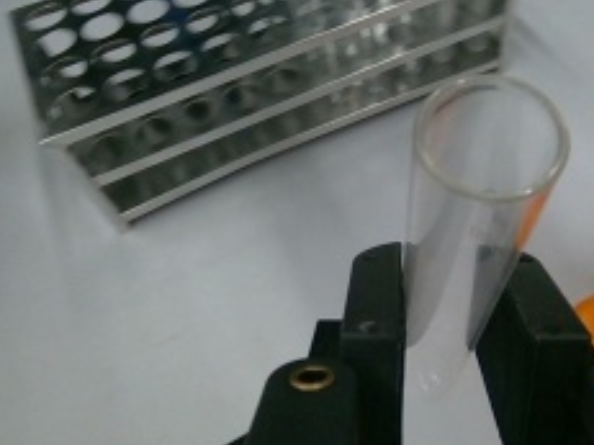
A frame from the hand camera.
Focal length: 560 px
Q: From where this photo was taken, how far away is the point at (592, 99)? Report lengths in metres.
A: I'd estimate 0.308m.
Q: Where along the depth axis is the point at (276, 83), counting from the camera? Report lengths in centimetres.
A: 29.6cm or so.
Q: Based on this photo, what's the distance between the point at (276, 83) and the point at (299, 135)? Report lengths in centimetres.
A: I get 3.1cm.
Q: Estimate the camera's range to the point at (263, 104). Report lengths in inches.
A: Around 11.5in.
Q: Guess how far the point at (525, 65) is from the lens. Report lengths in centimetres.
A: Maybe 33.2cm.
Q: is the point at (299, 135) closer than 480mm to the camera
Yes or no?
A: Yes
